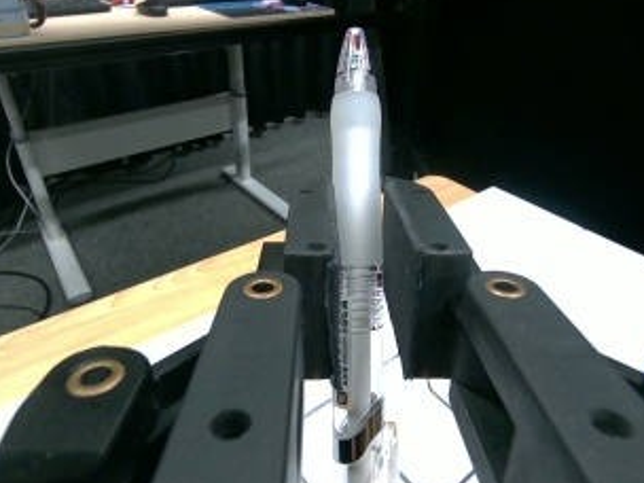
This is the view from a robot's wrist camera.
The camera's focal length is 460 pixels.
Along the camera's viewing axis, the frosted white pen at (356,198) is 3.7 inches out.
Along the camera's viewing axis, pixel (462,104) is 43.6 inches out.
Along the camera's viewing axis, pixel (409,287) is 3.3 inches out.
